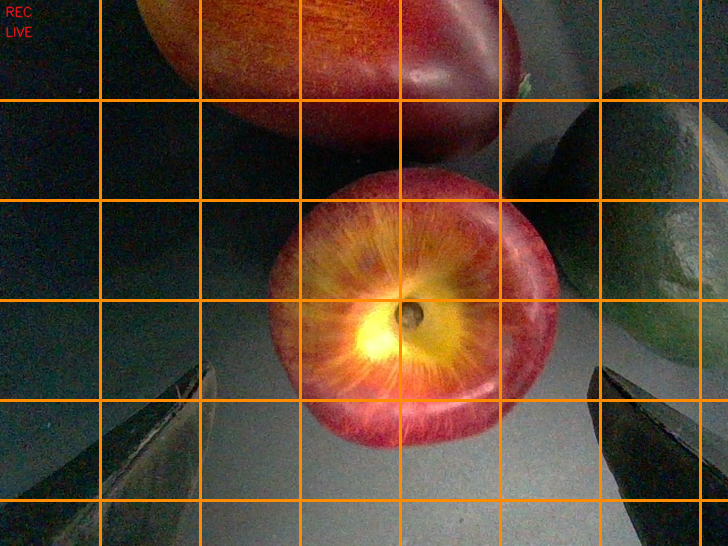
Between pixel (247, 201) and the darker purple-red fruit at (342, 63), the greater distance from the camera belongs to pixel (247, 201).
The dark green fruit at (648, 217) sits 0.117 m from the camera.
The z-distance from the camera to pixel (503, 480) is 0.172 m.
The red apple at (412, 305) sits 0.100 m from the camera.
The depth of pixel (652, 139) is 0.117 m.
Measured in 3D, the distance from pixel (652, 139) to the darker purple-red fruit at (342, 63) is 0.082 m.
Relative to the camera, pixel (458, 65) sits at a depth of 0.105 m.
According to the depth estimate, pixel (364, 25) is 0.098 m from the camera.
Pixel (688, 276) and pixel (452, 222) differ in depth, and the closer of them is pixel (452, 222).
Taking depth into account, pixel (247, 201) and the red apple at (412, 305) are 0.088 m apart.
